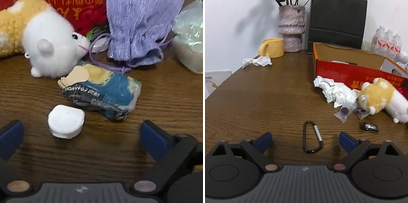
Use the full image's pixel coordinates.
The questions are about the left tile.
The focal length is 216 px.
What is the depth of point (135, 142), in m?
0.16
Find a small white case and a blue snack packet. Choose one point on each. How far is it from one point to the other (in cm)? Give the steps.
Small white case: pixel (66, 121), depth ≈ 16.4 cm
Blue snack packet: pixel (105, 92), depth ≈ 17.5 cm
Offset across the image ≈ 3.8 cm
Depth offset = 17.5 - 16.4 = 1.1 cm
Distance = √(offset across the image² + depth offset²) = √(3.8² + 1.1²) = 4.0 cm
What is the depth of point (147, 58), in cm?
20.8
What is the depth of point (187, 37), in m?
0.20
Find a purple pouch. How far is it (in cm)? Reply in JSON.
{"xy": [140, 14], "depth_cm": 20.6}
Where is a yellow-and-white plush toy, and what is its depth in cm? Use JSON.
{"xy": [24, 34], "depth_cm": 22.0}
